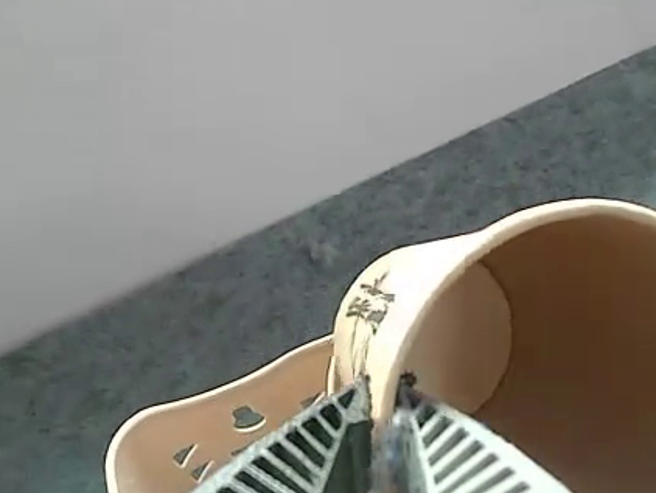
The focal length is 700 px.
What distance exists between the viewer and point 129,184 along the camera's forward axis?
1.359 feet

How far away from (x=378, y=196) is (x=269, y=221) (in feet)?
0.245

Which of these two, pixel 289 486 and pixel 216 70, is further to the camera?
pixel 216 70

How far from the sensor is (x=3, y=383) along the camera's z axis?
439 millimetres

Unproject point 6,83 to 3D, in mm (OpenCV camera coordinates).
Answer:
(-149, -75, 349)

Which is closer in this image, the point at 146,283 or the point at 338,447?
the point at 338,447

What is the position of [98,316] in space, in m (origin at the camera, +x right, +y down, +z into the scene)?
(-0.144, 0.045, 0.457)

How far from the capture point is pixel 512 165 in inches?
18.37

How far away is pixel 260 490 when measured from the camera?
102mm

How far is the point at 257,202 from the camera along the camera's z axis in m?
0.460

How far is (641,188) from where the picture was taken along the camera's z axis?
433 millimetres

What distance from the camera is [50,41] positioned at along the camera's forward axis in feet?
1.129

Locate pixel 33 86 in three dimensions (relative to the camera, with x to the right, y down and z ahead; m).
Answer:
(-0.139, -0.076, 0.356)

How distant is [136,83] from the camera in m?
0.375

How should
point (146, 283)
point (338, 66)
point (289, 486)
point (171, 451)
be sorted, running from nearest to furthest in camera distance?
point (289, 486) < point (171, 451) < point (338, 66) < point (146, 283)

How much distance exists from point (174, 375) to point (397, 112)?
0.214 m

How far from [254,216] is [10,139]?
0.151 metres

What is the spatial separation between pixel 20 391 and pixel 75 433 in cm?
5.1

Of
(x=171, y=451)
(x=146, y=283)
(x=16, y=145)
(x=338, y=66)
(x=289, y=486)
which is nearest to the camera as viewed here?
(x=289, y=486)

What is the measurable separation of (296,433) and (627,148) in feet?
1.341

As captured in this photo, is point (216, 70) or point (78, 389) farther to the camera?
point (78, 389)

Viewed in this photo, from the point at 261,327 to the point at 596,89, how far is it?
290 mm

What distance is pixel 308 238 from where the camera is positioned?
1.516ft
